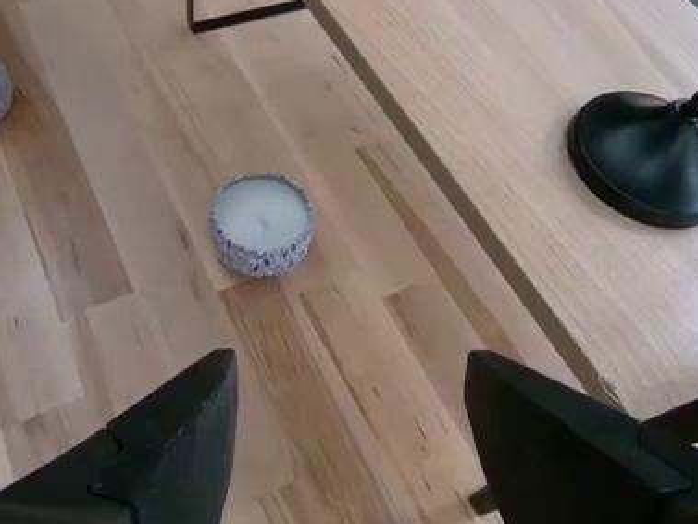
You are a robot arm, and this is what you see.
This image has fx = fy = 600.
Of the spot at pixel column 669, row 143 and the spot at pixel column 469, row 321, which sits deeper in the scene? spot at pixel column 469, row 321
Of the spot at pixel column 160, row 156 and the spot at pixel column 498, row 189, which sits deeper in the scene? spot at pixel column 160, row 156
Of the spot at pixel column 321, row 102 and the spot at pixel column 152, row 219, which sits deeper in the scene? spot at pixel column 321, row 102
